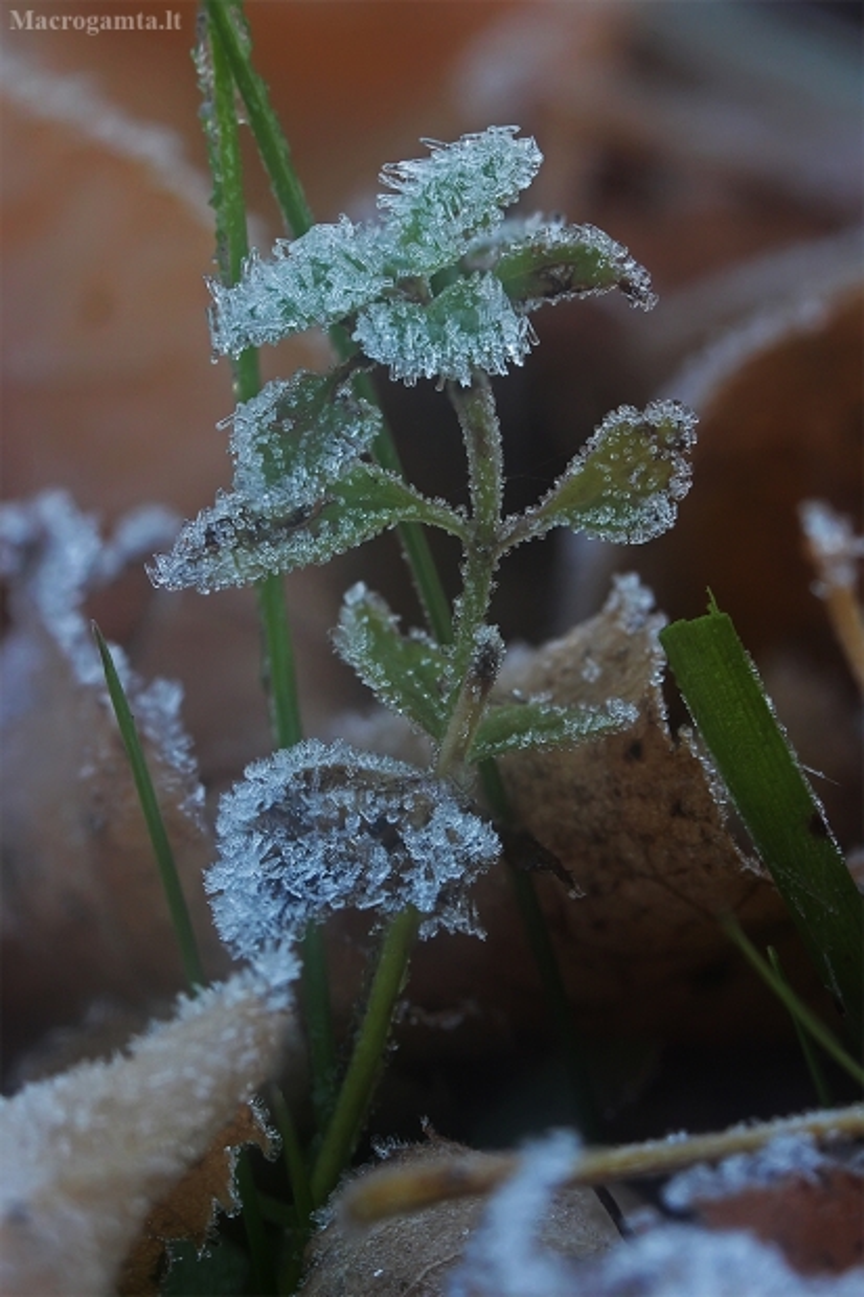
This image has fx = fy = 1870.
**What's the depth to the green grass blade near (151, 818)? Answer in a sentence.**
The z-distance from the camera to the green grass blade near (151, 818) is 66 mm.

**depth of point (47, 904)
Answer in a sentence.**
From the look of it, point (47, 904) is 77 mm from the camera.

**how far between point (478, 1067) and the green grass blade near (151, 818)
Answer in a sentence.**
The segment joining point (478, 1067) and the green grass blade near (151, 818) has a length of 17 mm.

**what depth is point (478, 1067) at
Answer in a sentence.**
The distance between the lens and point (478, 1067) is 72 mm.

**Point (486, 457) closer than point (532, 578)?**
Yep.

**Give me the direct distance from point (486, 457) to point (532, 578). Answer in a sentence.**
The segment joining point (486, 457) and point (532, 578) has a length of 25 mm.

